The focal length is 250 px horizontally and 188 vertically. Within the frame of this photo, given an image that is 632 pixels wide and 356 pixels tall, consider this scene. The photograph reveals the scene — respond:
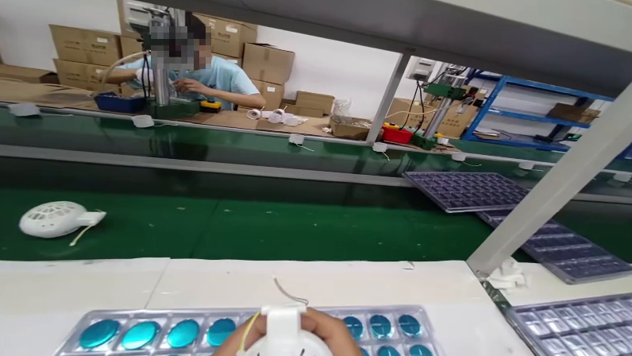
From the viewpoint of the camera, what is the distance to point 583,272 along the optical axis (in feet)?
1.58

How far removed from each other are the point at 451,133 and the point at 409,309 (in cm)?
315.7

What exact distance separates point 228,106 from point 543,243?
143.0cm

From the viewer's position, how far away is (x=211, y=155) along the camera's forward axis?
1513 millimetres

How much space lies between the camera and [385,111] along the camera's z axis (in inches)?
35.24

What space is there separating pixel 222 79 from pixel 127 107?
48.4cm

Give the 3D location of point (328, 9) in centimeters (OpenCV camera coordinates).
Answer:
(3.0, -57.4, 56.2)

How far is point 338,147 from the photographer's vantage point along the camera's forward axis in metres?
1.05

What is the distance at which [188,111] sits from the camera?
0.97m

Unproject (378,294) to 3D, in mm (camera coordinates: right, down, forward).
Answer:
(87, 206, 371)

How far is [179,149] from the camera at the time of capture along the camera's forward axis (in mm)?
1129

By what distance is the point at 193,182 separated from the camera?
1.19 metres

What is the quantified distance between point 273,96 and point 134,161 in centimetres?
194.0

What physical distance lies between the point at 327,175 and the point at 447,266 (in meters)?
0.41

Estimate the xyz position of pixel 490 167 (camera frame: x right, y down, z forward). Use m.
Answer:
(0.766, -0.069, 1.048)

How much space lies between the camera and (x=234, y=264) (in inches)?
14.56

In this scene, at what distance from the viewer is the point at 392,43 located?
0.69 metres
